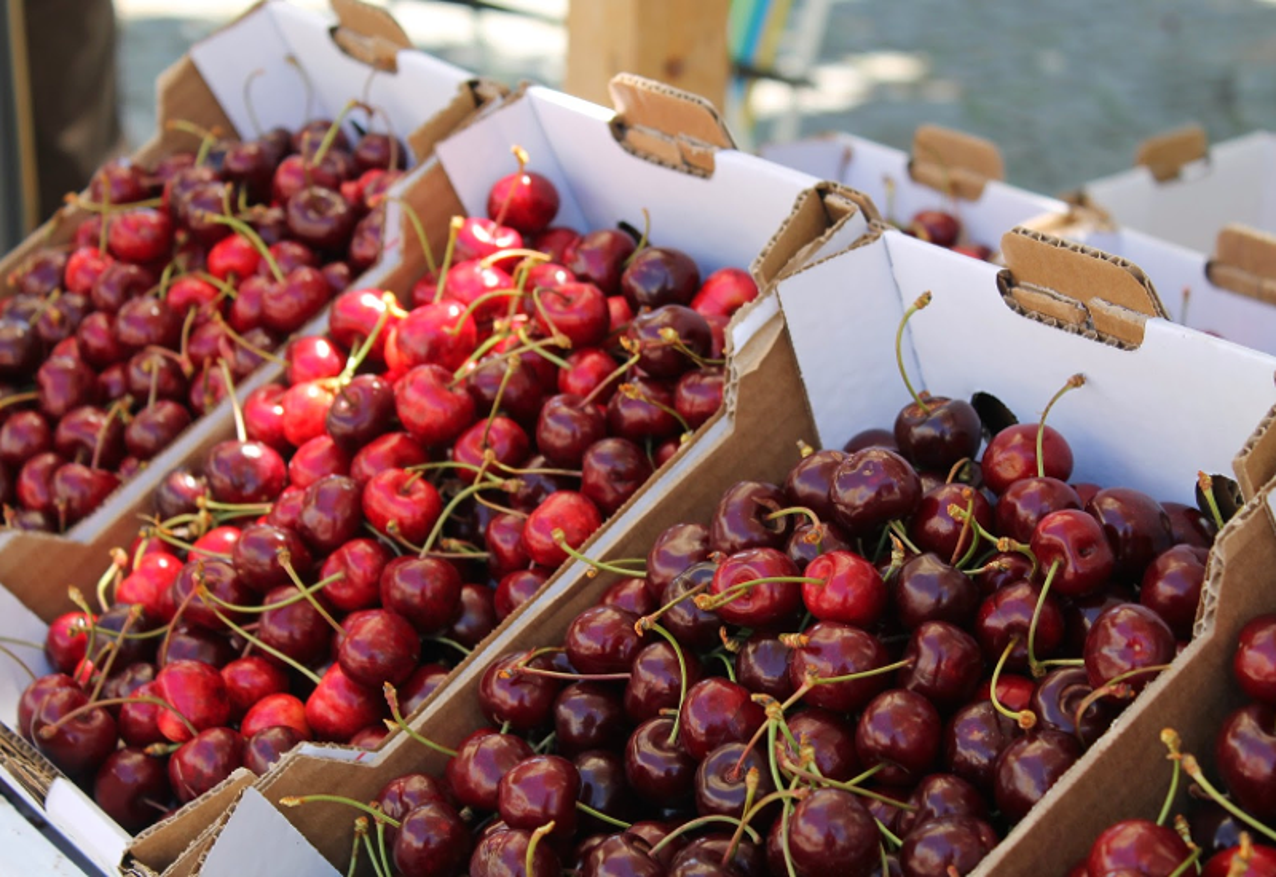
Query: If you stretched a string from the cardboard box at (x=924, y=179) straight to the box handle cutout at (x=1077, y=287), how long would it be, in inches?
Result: 12.7in
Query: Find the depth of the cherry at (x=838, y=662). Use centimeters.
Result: 51.5cm
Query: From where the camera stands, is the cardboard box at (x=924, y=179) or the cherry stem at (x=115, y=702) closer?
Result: the cherry stem
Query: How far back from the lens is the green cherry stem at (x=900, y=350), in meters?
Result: 0.606m
